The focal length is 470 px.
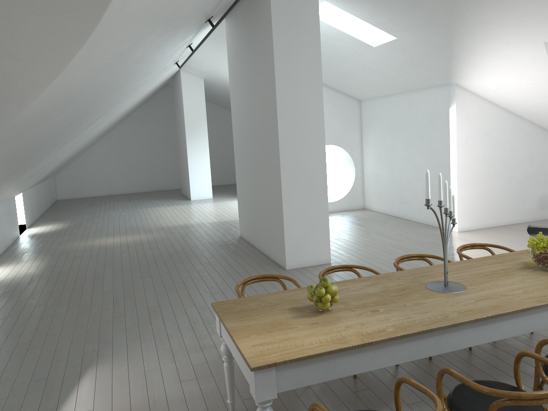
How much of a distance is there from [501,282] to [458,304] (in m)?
0.57

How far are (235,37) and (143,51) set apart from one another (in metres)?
3.87

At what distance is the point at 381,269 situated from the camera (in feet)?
21.4

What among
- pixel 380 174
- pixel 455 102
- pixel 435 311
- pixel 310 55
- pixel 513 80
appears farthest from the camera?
pixel 380 174

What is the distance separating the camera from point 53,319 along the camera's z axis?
5375mm

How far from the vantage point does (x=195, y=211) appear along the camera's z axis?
12814 mm

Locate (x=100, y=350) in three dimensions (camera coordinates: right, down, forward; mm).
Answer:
(-1638, 1510, 4490)

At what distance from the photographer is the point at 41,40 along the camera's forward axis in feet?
8.18

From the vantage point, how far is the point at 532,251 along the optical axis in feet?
12.0

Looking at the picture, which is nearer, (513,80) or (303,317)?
(303,317)

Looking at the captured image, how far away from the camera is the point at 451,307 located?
2.93 m

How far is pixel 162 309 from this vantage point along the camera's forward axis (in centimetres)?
551

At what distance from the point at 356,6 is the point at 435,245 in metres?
3.89

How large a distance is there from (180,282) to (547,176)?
23.4ft

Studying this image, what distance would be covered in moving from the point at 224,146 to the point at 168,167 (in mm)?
2416

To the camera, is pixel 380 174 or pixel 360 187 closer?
pixel 380 174

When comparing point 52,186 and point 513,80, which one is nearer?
point 513,80

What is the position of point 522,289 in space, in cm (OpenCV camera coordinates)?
(166, 66, 317)

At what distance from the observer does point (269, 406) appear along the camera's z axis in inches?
96.8

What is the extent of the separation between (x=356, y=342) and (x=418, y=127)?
7.47m

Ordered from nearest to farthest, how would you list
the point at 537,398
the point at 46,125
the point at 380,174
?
the point at 537,398 < the point at 46,125 < the point at 380,174

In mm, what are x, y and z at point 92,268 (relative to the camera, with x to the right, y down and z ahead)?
(-2884, 1224, 7530)

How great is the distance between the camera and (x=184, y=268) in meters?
7.17
